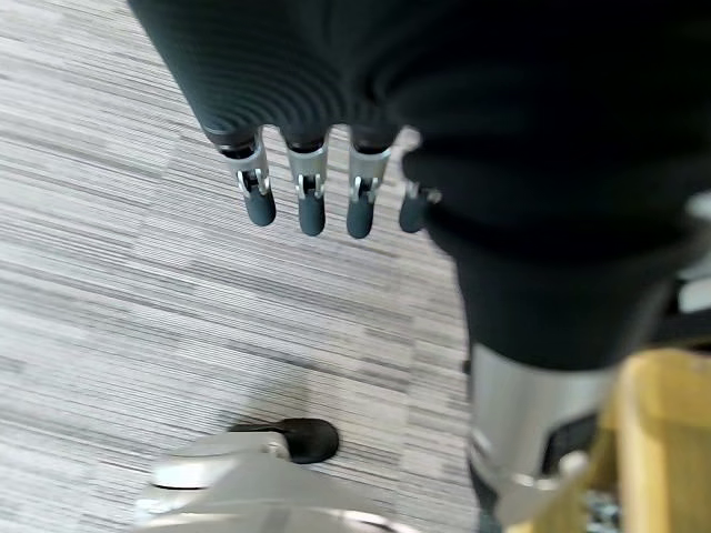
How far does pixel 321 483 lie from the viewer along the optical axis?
20.4cm

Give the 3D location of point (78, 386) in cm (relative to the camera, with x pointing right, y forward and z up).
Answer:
(-42.6, 51.9, -14.7)

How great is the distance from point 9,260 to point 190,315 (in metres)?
0.296

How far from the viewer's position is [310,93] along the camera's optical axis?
0.067 meters

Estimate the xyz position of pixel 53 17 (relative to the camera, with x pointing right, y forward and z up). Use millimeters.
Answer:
(-630, 684, 557)

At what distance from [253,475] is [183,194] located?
0.558 meters

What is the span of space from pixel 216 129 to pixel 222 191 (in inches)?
24.48

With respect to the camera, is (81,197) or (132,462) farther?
(81,197)

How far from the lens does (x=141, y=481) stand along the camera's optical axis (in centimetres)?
50.0

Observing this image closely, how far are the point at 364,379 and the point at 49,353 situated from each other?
489 millimetres

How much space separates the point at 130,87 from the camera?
0.669 meters

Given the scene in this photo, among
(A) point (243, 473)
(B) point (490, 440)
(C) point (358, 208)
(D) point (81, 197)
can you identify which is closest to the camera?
(B) point (490, 440)

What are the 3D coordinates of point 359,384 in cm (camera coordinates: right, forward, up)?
(-0.5, 59.2, -16.5)

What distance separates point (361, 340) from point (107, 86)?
0.690m

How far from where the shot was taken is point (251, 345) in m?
0.578

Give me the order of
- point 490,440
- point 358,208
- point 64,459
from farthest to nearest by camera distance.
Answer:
point 64,459, point 358,208, point 490,440

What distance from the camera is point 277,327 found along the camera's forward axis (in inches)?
23.39

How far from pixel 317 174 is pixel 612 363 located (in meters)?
0.117

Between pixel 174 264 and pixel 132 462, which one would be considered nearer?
pixel 132 462

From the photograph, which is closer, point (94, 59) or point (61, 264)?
point (61, 264)

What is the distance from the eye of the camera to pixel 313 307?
614mm

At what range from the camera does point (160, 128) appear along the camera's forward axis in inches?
25.85

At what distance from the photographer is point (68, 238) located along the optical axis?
57.5 cm
